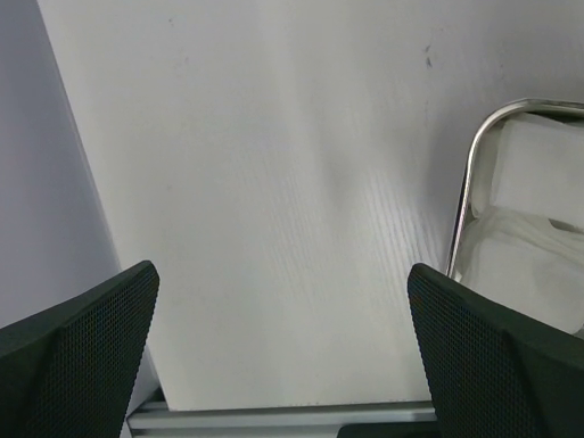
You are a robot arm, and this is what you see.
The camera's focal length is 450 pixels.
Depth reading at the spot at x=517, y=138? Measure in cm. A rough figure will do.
23 cm
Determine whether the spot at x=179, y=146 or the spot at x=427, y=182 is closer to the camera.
the spot at x=427, y=182
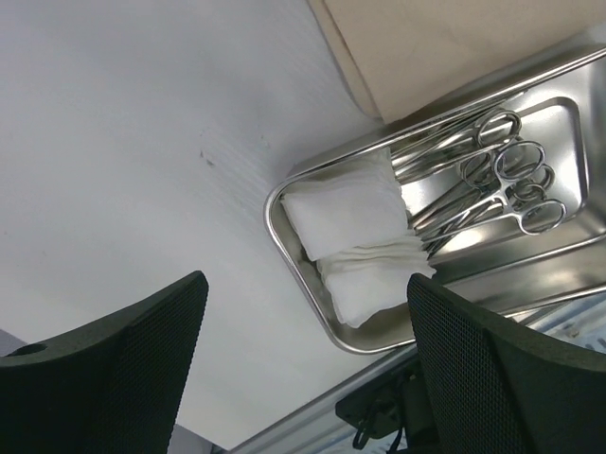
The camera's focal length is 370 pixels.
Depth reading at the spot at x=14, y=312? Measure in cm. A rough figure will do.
35 cm
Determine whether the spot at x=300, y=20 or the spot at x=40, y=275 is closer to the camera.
the spot at x=300, y=20
